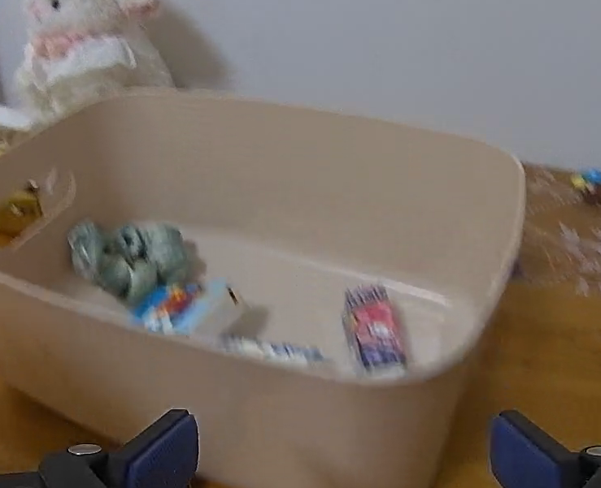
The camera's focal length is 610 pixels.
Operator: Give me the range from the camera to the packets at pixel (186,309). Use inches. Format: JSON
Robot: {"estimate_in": 13.4}
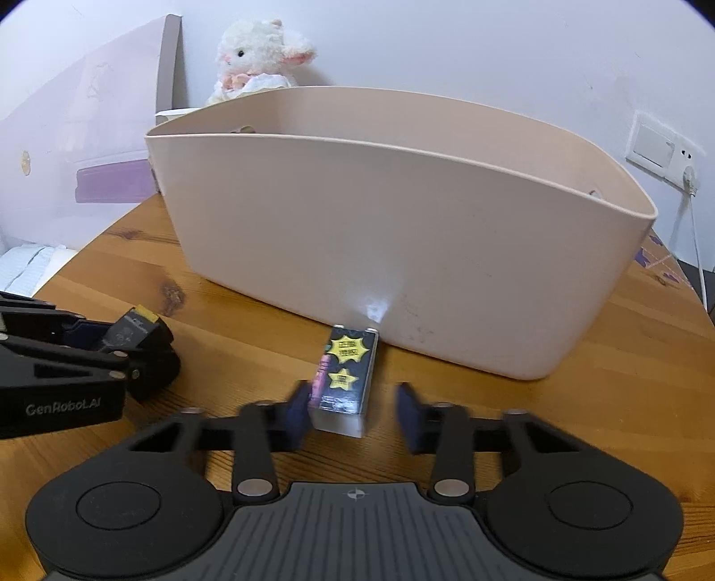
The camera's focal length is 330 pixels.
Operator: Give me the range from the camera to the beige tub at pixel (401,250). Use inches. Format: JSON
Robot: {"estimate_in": 5.3}
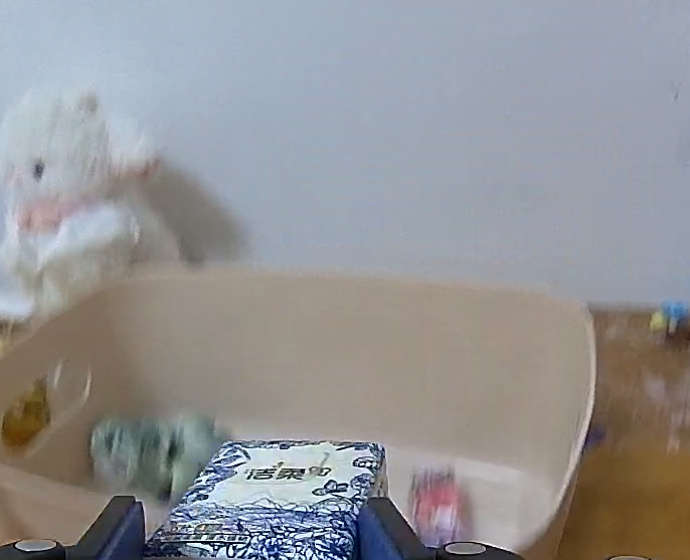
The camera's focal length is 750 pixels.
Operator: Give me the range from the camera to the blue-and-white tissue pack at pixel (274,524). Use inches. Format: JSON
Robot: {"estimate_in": 5.1}
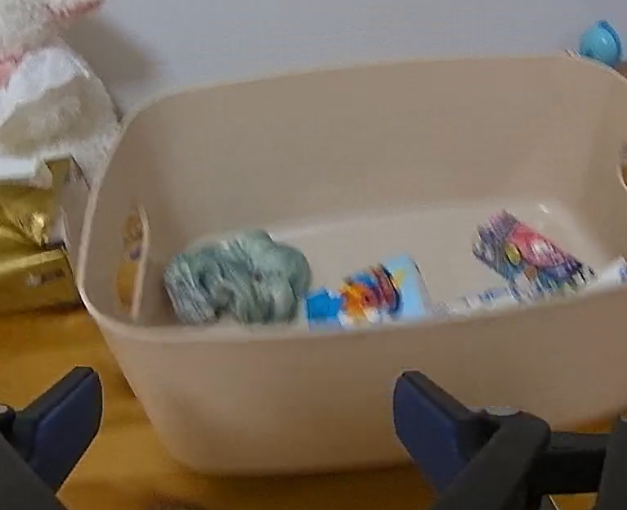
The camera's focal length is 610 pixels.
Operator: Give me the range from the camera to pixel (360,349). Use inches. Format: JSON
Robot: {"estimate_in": 8.1}
